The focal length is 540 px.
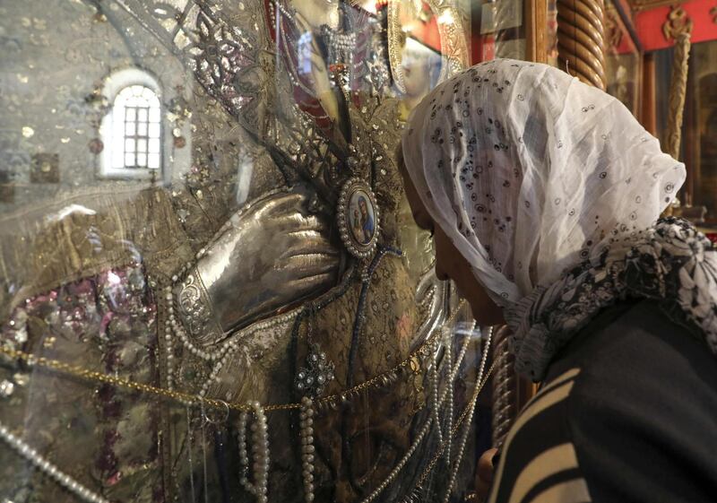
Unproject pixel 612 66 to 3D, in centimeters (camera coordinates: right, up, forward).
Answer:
(127, 93, 270)

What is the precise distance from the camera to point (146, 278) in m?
0.61

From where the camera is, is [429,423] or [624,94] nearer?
[429,423]

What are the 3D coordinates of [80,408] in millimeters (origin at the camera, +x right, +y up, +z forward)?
(-287, -162, 554)

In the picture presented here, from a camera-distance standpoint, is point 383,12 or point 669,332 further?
point 383,12

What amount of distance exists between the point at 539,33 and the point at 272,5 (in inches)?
33.1

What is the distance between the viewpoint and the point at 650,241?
0.51 m

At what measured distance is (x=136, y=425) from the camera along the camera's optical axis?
0.61m

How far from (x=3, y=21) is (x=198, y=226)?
282 millimetres

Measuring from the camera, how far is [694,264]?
48 centimetres

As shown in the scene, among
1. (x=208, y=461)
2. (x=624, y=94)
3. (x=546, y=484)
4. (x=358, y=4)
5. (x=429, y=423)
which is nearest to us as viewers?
(x=546, y=484)

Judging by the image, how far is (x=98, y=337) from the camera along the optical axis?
1.86 feet

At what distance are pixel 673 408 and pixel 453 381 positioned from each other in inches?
33.1

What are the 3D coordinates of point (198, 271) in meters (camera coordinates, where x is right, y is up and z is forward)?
(-0.20, -0.02, 0.67)

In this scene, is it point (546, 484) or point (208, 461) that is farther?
point (208, 461)

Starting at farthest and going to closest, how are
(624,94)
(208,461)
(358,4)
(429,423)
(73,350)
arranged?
(624,94) > (429,423) > (358,4) > (208,461) > (73,350)

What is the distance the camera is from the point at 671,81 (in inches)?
122

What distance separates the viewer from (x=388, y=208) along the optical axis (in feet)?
3.42

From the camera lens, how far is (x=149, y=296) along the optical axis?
0.61 meters

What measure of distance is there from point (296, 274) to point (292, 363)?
134 mm

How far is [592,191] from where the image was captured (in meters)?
0.63

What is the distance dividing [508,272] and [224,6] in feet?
1.64

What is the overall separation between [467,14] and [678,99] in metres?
2.28
